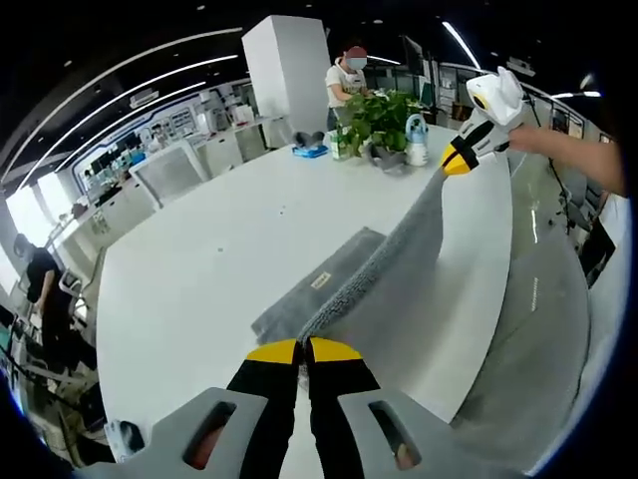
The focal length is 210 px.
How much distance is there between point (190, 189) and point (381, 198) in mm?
1077

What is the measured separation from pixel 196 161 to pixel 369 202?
92.0cm

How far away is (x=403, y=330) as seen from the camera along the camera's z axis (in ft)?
0.949

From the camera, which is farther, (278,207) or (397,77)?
(397,77)

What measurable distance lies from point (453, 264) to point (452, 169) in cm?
20.7

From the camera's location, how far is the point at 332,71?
4.084ft

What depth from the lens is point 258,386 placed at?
0.063 meters

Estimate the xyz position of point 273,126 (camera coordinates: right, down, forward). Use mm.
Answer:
(-689, -2049, 3277)

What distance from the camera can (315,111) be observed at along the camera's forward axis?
3.007 meters

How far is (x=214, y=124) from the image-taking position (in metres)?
2.724

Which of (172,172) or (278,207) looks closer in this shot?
(278,207)

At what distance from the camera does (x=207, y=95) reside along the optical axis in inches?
198.55

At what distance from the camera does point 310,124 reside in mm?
3086

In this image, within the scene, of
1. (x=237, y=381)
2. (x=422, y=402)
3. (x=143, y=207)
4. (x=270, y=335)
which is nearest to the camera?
(x=237, y=381)

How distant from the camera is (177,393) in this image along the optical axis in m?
0.236

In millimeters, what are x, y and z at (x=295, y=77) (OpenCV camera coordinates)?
(-267, -2562, 2532)

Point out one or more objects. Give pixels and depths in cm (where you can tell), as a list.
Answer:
- grey towel (398, 268)
- watering can (417, 140): 65.8 cm

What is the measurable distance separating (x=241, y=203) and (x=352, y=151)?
1.658 ft
